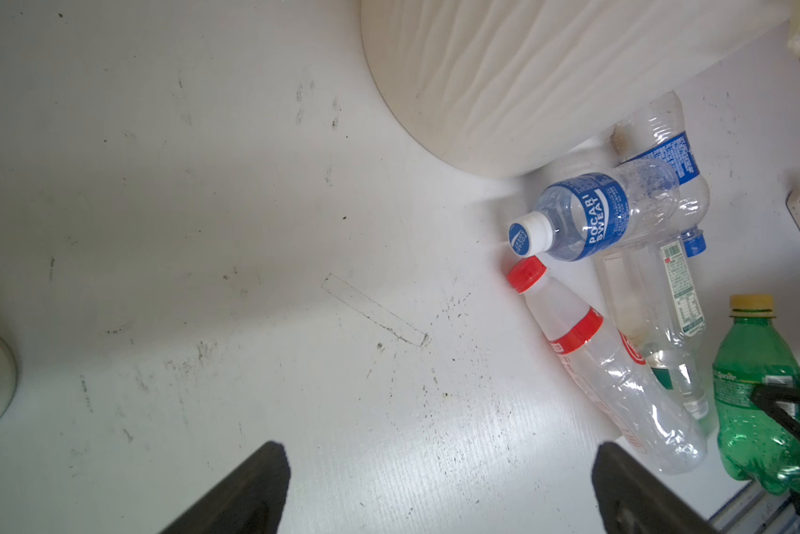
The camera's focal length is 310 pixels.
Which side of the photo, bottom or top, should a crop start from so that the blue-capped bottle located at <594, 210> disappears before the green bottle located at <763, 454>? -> Top
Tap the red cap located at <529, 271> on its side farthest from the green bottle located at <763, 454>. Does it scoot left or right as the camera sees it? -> Right
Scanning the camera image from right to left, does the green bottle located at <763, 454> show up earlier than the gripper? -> Yes
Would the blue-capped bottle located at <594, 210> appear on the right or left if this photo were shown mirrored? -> Left
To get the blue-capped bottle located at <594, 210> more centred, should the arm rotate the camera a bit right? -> Yes
